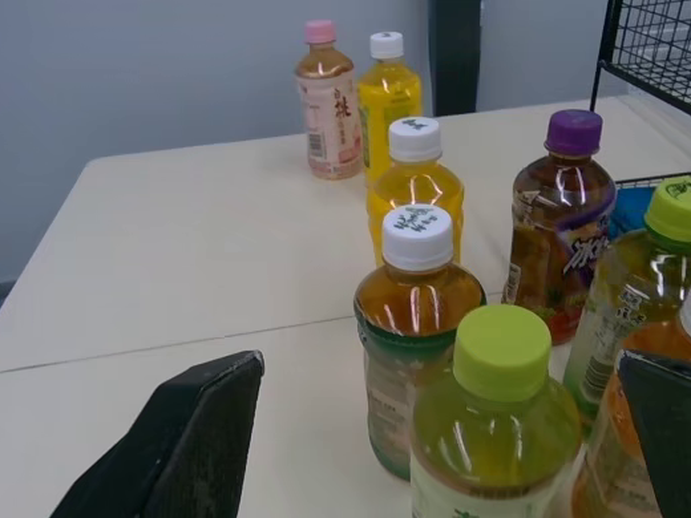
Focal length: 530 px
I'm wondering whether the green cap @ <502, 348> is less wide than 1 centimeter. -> No
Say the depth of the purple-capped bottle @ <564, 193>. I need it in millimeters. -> 305 millimeters
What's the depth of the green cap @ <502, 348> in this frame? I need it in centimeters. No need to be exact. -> 17 centimeters
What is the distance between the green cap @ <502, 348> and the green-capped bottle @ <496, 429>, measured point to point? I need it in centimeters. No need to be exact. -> 3 centimeters
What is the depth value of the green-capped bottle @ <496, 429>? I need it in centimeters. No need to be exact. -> 18 centimeters
